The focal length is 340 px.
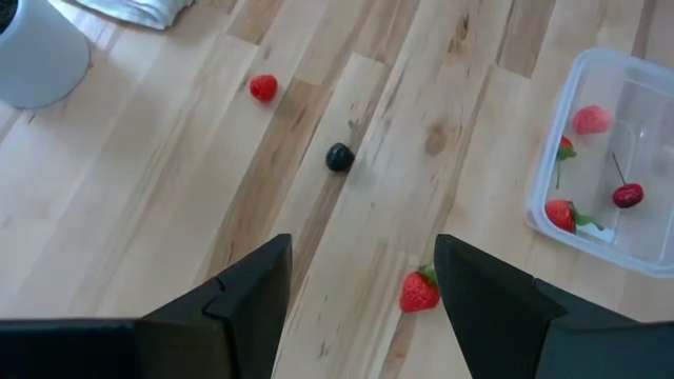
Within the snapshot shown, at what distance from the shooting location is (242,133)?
0.324m

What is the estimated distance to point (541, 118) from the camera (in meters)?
0.333

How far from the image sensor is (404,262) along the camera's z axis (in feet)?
0.991

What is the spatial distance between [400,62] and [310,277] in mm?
227

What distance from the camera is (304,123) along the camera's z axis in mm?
327

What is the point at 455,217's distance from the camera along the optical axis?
12.26 inches

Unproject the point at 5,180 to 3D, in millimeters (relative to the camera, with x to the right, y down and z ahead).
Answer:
(-306, -11, 310)

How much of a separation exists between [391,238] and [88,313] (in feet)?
0.881

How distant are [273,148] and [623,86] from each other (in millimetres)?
357

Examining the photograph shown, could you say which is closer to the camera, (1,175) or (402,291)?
(402,291)

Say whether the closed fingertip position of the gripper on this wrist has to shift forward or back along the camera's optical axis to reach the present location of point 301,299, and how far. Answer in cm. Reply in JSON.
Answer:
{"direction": "forward", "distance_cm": 18.5}

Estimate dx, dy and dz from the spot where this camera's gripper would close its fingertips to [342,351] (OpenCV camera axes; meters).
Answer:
(-0.007, 0.114, 0.177)

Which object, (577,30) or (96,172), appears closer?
(96,172)

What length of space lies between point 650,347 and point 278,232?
0.918 ft

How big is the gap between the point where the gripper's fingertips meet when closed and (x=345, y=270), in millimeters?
197

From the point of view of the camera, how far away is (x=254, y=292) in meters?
0.069

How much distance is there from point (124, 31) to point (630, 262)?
1.633 feet

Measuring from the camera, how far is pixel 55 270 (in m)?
0.295

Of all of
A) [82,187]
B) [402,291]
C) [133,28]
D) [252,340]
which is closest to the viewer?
[252,340]

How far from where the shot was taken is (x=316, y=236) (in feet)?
1.002

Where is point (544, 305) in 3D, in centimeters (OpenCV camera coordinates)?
(3.8, 2.1, 6.3)

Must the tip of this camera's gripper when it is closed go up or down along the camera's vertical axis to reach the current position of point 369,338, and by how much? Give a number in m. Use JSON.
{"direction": "down", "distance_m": 0.105}

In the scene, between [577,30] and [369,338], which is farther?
[577,30]

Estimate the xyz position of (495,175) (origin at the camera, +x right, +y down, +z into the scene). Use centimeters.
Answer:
(14.7, -1.6, 32.0)

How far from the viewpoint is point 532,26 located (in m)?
0.355

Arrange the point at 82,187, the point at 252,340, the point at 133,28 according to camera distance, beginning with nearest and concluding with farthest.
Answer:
the point at 252,340, the point at 82,187, the point at 133,28

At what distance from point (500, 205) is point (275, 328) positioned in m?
0.283
